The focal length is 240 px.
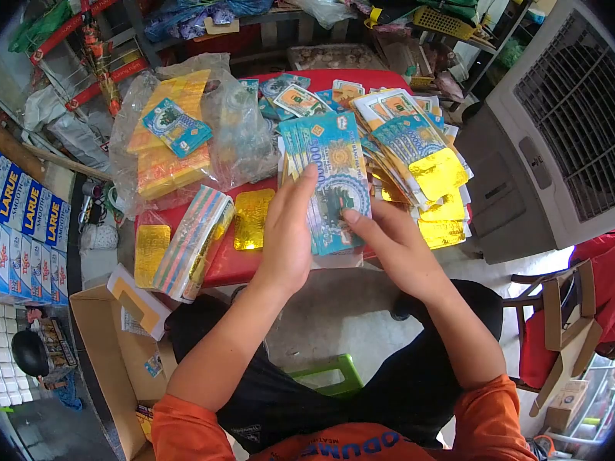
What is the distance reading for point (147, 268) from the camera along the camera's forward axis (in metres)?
0.305

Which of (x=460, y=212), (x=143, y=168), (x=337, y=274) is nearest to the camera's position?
(x=143, y=168)

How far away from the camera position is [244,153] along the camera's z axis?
1.141ft

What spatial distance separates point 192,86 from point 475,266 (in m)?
1.170

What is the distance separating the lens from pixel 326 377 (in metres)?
0.714

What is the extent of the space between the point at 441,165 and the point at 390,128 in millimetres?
100

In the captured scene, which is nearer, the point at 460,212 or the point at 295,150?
the point at 295,150

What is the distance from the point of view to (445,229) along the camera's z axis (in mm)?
346

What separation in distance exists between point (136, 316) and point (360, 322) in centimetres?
71.2

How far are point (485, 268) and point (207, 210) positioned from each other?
1.121 meters

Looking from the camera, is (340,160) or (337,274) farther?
(337,274)

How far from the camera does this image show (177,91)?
0.349 meters

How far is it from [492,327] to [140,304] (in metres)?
0.820

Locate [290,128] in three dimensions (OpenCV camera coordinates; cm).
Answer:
(-1.8, -10.5, 22.8)

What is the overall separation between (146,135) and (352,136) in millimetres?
346

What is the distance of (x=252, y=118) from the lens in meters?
0.362

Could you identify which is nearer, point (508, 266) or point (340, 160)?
point (340, 160)

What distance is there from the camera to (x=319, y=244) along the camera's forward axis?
25.4cm

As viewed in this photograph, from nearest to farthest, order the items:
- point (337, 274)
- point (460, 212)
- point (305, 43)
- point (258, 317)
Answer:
point (258, 317)
point (460, 212)
point (337, 274)
point (305, 43)

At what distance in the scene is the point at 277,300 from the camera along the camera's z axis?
0.757 ft

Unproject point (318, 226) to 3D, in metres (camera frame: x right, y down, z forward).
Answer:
(0.012, -0.004, 0.250)

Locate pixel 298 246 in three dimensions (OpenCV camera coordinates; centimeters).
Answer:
(-0.8, 1.5, 21.8)

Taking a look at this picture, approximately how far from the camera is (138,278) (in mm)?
301
